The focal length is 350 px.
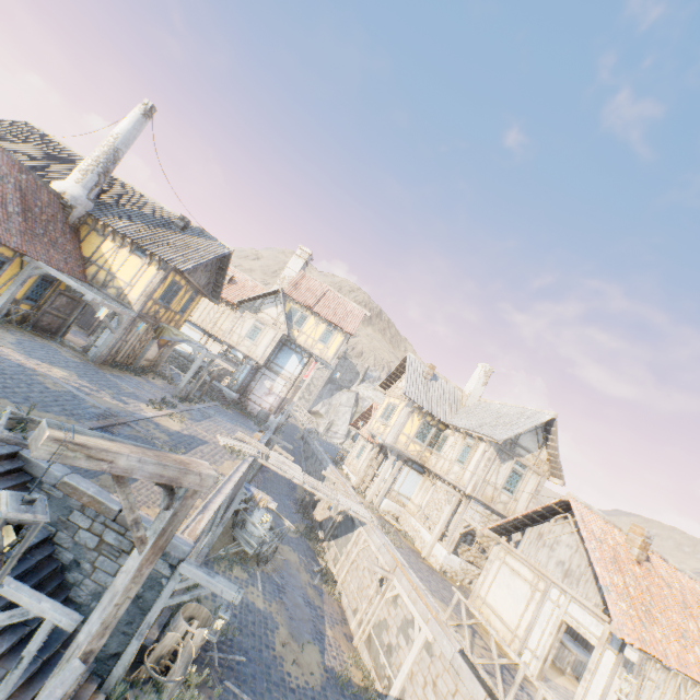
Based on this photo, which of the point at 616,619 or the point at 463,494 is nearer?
the point at 616,619

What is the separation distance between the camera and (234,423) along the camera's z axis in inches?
867

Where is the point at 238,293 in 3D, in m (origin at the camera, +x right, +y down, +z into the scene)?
(-9.62, -4.88, 30.34)

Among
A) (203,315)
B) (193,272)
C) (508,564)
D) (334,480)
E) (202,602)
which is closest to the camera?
(202,602)

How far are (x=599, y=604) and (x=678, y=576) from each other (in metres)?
5.84

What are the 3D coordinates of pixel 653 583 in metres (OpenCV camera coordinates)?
(10.70, 8.23, 12.34)

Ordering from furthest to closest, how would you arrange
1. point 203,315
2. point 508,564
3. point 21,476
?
1. point 203,315
2. point 508,564
3. point 21,476

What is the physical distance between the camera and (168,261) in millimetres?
17062

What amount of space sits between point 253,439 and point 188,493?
17.6 m

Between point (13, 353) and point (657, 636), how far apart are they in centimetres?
2251

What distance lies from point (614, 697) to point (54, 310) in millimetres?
24520

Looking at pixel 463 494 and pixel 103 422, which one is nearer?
pixel 103 422

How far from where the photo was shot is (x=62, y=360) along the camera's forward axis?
46.9ft

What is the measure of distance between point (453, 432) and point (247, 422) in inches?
553

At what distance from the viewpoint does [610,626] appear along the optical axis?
389 inches

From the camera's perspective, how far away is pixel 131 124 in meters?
17.2

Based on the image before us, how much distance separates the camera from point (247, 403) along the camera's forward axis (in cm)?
2825

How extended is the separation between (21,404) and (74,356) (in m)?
7.79

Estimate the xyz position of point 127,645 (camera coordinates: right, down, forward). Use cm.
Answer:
(-475, 631, 746)

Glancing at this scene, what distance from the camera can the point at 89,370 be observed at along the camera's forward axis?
15.1 m

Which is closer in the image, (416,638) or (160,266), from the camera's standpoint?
(416,638)

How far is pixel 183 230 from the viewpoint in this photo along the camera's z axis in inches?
782

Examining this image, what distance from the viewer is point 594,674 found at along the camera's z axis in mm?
10289
